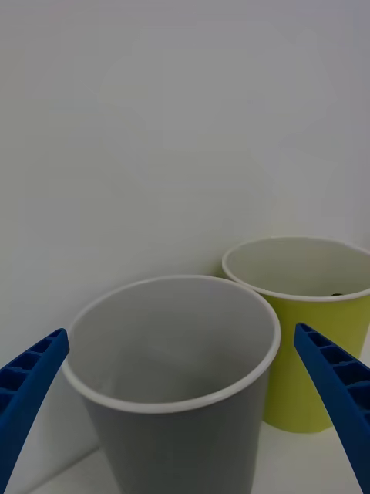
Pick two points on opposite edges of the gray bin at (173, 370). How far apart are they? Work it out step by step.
Physical size ≈ 15.9 cm
Edges: (70, 384), (267, 384)
Size in the image = 267 - 70 = 197 px
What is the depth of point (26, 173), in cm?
29.8
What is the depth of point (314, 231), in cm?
60.1
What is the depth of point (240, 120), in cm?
43.6
